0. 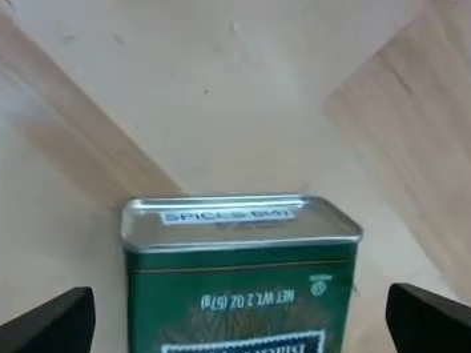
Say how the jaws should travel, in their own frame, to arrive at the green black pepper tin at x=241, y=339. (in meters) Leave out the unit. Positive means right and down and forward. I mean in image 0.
[-0.003, 0.006, -0.003]

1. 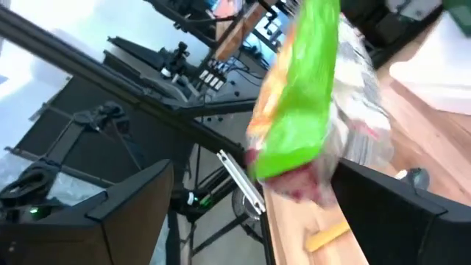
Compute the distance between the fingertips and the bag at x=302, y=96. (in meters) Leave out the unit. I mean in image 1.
0.040

